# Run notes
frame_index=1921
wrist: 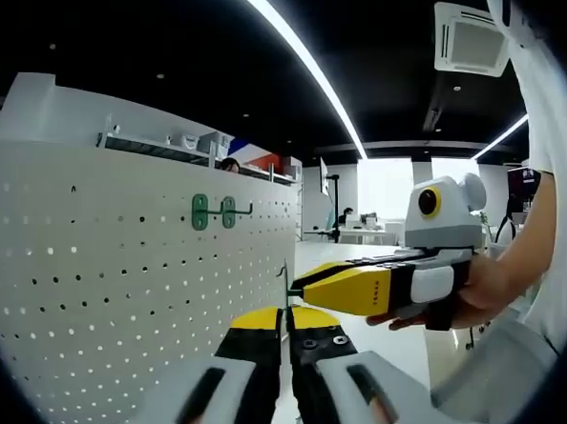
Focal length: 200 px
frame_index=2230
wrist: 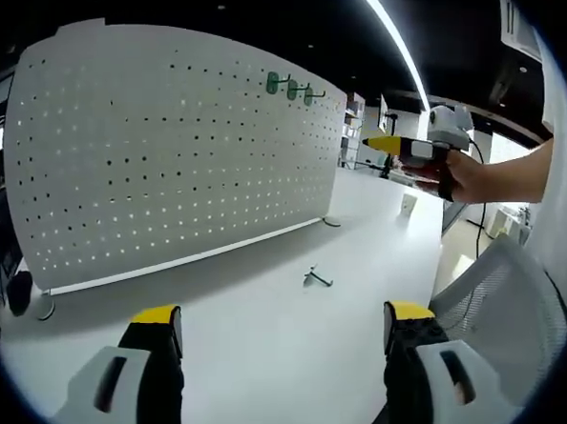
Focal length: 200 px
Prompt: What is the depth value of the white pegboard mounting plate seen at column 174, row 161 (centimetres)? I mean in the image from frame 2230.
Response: 25 centimeters.

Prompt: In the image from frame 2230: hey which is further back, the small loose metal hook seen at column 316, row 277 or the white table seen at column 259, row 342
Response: The small loose metal hook.

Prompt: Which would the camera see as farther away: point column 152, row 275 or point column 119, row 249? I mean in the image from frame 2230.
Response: Point column 152, row 275.

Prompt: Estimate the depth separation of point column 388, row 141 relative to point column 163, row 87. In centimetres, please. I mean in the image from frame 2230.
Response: 5 centimeters.

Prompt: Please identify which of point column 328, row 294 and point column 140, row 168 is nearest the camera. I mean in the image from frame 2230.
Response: Point column 140, row 168.

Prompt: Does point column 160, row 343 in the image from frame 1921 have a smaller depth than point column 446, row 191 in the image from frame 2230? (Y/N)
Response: Y.

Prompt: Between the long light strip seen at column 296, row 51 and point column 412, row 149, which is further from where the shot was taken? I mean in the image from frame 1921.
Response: Point column 412, row 149.

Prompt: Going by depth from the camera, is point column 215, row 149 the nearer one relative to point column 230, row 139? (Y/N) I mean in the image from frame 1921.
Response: Y.

